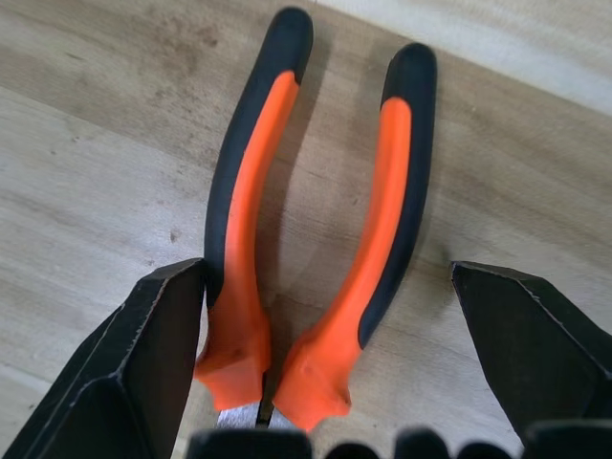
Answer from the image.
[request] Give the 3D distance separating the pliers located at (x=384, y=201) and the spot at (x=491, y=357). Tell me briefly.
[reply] It's about 4.4 cm.
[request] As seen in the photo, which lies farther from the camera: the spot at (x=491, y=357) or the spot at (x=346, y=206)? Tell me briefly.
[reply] The spot at (x=346, y=206), it's more distant.
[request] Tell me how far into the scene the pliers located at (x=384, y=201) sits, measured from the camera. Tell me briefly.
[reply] 9.7 cm.
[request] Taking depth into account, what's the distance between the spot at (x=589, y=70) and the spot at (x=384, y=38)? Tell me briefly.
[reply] That's roughly 5.9 cm.
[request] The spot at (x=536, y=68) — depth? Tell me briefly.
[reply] 10.9 cm from the camera.
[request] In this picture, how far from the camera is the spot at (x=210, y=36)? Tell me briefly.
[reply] Roughly 11.0 cm from the viewpoint.
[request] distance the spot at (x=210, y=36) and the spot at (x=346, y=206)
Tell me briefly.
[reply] About 6.4 cm apart.
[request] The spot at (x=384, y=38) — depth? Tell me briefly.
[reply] Estimated at 10.9 cm.
